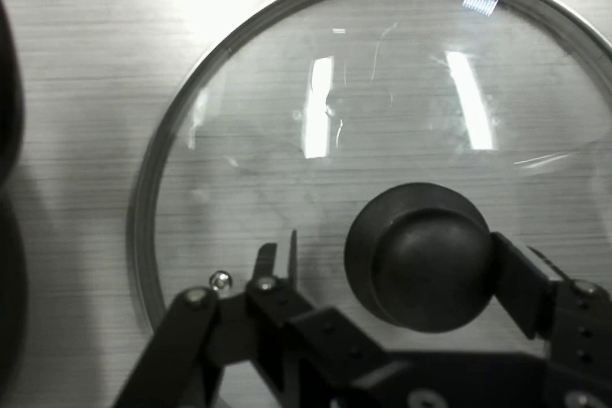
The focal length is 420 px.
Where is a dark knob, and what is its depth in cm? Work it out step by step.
Location: (419, 241)
Edge pixels: (344, 257), (491, 257)
Span in the image = 491 - 344 = 147 px
Actual span ≈ 5.5 cm
Depth = focal length · actual span / span in the image = 420 · 5.5 / 147 = 15.7 cm
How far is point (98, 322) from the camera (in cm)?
21.2
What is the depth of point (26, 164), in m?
0.202
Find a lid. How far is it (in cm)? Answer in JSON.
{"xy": [359, 97], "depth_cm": 19.8}
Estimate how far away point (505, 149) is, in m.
0.202
